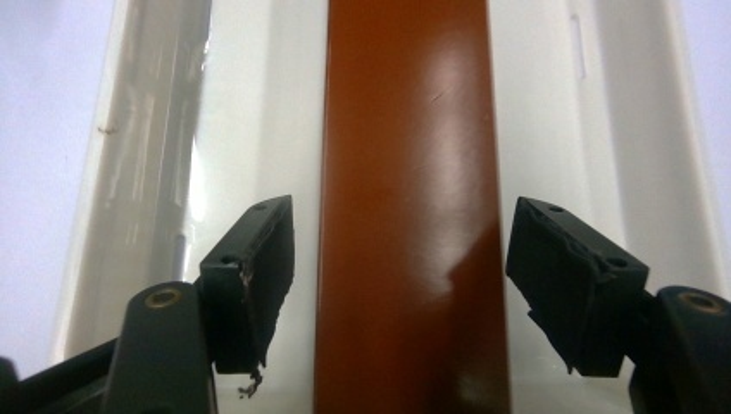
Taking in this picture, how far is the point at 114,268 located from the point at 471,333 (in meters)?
0.109

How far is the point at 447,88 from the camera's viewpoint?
10.7 centimetres

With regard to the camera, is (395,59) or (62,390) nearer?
(62,390)

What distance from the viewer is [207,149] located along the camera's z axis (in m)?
0.146

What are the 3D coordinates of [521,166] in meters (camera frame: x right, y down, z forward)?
(0.069, -0.018, 0.165)

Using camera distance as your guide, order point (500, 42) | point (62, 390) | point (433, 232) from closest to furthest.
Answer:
point (62, 390)
point (433, 232)
point (500, 42)

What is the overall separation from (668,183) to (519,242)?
3.72 inches

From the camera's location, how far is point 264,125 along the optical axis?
0.498 feet

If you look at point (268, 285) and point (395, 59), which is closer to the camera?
point (268, 285)

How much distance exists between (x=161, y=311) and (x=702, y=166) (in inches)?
6.82

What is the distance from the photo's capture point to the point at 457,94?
10.4cm

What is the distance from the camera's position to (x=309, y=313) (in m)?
0.139

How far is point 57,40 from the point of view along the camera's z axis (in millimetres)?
148

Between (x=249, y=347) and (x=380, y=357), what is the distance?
27 mm

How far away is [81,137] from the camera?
0.142 meters

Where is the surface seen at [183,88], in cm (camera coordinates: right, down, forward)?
(-7.2, -4.7, 14.8)

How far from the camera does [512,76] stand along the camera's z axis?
173 mm

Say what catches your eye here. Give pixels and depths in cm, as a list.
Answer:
- box [406, 207]: 10.1 cm
